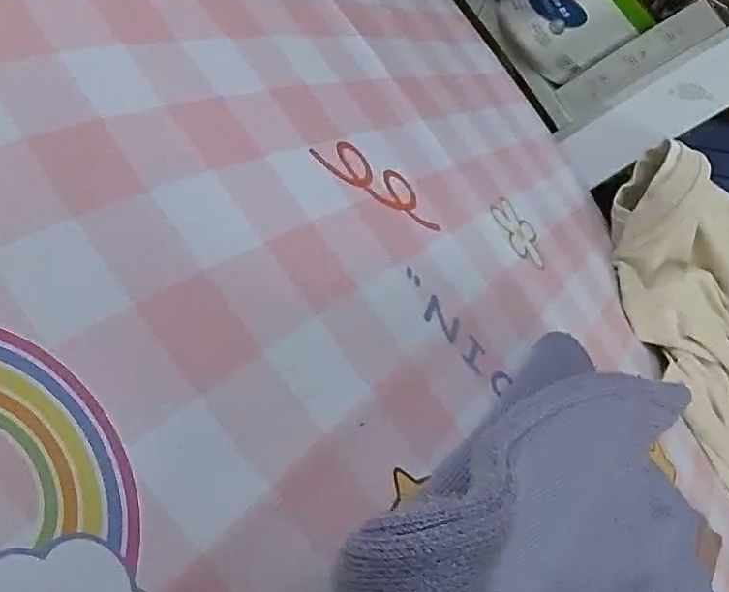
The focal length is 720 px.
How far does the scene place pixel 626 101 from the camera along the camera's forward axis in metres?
0.45

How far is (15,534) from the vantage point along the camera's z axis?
0.365ft

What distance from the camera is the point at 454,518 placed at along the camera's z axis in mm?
123

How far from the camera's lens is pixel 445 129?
1.124ft

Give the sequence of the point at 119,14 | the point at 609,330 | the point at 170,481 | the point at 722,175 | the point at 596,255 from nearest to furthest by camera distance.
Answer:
the point at 170,481, the point at 119,14, the point at 609,330, the point at 596,255, the point at 722,175

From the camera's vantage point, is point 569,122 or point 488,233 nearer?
point 488,233

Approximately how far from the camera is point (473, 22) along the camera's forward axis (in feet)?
1.73

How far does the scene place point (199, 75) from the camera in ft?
0.73

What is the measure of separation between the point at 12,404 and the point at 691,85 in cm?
43.8

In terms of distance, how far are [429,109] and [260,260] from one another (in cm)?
17.4

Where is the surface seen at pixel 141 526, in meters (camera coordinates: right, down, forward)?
(-0.044, 0.043, 0.130)

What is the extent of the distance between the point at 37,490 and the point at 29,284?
4.5 centimetres

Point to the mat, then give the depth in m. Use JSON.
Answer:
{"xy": [12, 130], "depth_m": 0.157}

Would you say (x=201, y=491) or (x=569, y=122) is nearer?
(x=201, y=491)

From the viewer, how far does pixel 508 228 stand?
338 millimetres

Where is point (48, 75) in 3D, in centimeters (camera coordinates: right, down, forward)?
(-8.4, -6.2, 17.4)

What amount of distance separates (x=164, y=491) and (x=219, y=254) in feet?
0.23

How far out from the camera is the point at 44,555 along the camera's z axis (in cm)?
11.3
